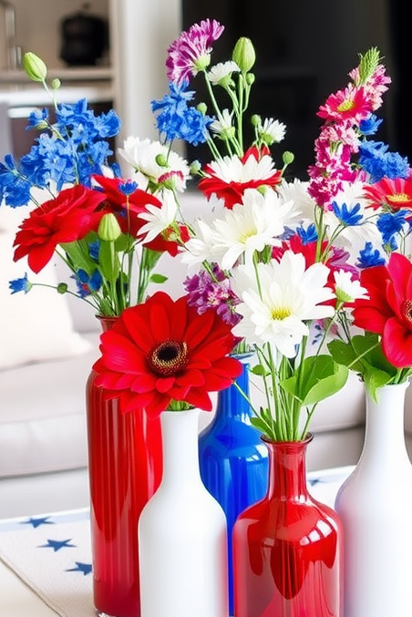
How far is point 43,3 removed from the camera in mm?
7402

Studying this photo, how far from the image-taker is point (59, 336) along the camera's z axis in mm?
2793

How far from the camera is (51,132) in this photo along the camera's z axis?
1.23 meters

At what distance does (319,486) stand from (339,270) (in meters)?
0.80

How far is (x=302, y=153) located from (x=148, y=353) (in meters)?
4.31

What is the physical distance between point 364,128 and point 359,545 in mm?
408

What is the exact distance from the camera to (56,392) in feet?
8.29

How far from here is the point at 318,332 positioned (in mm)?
1252

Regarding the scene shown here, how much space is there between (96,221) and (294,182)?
0.19 m

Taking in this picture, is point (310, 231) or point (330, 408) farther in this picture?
point (330, 408)

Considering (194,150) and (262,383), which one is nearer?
(262,383)

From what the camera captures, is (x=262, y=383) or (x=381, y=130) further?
(x=381, y=130)

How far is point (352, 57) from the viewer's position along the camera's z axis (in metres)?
5.16

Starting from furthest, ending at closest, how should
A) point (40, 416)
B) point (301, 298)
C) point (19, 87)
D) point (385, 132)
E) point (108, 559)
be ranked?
point (19, 87), point (385, 132), point (40, 416), point (108, 559), point (301, 298)

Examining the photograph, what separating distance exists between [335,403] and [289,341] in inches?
67.0

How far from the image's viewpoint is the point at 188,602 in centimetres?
120

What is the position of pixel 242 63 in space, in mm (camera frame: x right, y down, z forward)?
(32, -216, 1129)

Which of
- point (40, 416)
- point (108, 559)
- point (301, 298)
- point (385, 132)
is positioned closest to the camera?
point (301, 298)

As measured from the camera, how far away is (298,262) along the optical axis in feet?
3.33

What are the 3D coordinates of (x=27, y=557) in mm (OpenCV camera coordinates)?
(-232, 324, 1641)

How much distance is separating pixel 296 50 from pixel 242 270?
4340 mm

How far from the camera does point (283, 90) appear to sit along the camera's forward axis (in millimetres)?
5308

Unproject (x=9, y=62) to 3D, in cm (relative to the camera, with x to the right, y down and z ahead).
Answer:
(-114, -143, 749)
